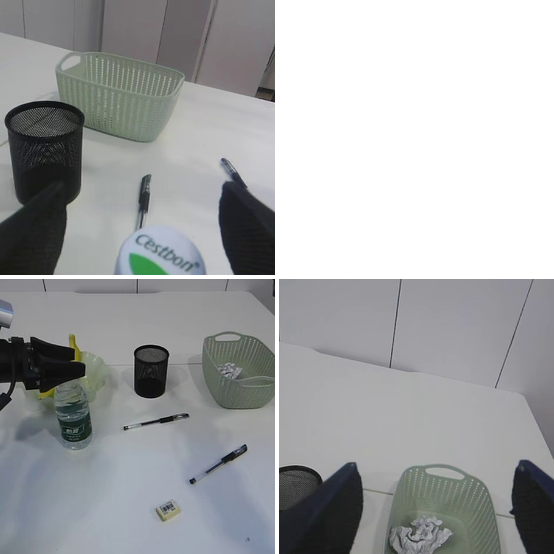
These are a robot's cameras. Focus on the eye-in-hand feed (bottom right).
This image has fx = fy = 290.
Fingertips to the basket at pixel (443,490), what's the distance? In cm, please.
41.1 cm
